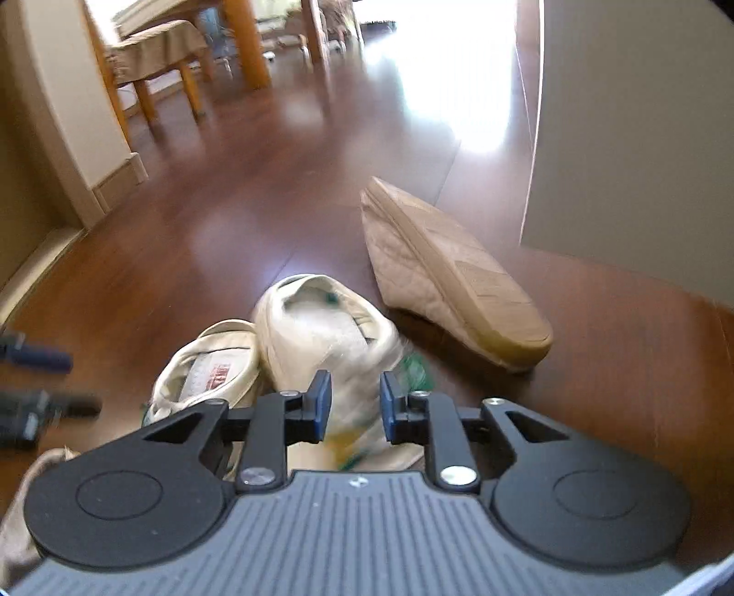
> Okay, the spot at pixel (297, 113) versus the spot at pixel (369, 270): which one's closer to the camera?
spot at pixel (369, 270)
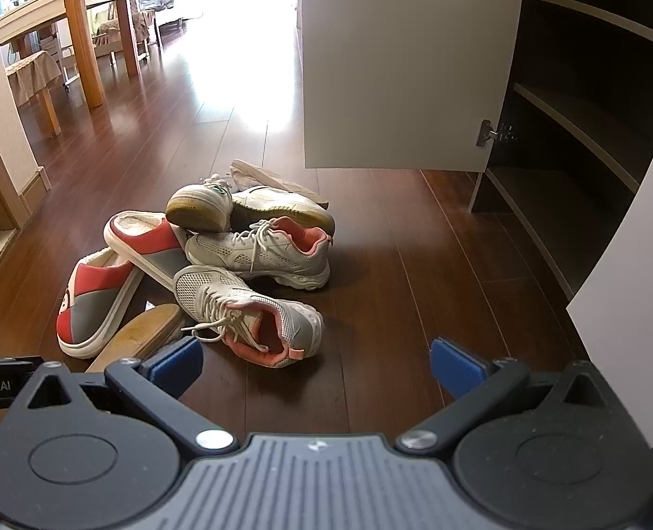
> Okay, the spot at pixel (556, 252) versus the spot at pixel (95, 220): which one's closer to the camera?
spot at pixel (556, 252)
